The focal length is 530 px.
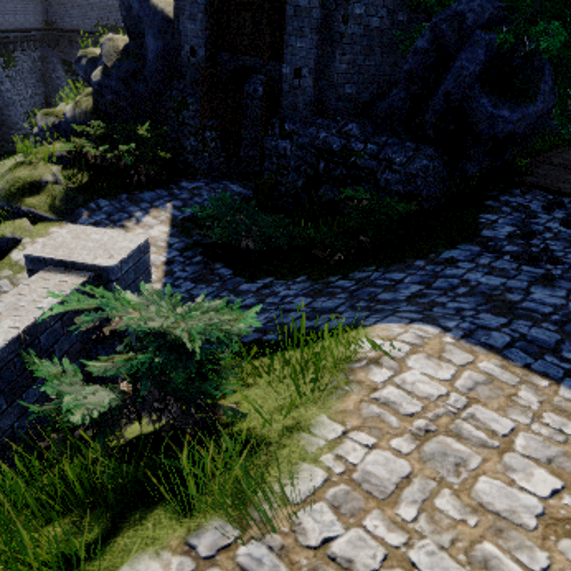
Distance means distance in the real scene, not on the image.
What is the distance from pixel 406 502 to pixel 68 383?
277cm

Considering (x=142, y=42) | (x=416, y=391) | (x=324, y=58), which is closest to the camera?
(x=416, y=391)

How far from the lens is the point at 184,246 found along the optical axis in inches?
446

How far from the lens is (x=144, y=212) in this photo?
13.0 metres

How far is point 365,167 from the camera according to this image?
37.0 ft

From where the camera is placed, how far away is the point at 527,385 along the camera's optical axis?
429 cm

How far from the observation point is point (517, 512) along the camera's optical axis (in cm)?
301

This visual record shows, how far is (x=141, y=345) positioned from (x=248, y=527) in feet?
5.70

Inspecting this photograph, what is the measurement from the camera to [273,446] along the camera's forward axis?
3571 mm

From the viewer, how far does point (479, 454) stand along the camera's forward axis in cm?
347

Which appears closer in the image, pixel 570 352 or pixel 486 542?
pixel 486 542

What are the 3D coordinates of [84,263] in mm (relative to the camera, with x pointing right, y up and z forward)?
(-2072, 186, 5826)

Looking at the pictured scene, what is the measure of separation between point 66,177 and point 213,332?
1216 cm

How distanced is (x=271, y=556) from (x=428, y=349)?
2619mm

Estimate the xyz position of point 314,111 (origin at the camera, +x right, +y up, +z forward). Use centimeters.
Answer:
(72, 385, 1253)

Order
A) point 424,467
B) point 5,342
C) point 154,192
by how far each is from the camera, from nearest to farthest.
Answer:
point 424,467
point 5,342
point 154,192

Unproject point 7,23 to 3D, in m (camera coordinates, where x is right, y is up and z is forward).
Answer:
(-16.51, 15.38, 35.74)

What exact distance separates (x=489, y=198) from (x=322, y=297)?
4.60 metres

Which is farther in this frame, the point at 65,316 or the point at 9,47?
the point at 9,47

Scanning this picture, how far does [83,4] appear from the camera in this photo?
42461mm

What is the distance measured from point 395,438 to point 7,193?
1230 cm

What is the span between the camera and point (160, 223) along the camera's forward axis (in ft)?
41.0

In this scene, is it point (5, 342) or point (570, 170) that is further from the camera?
point (570, 170)
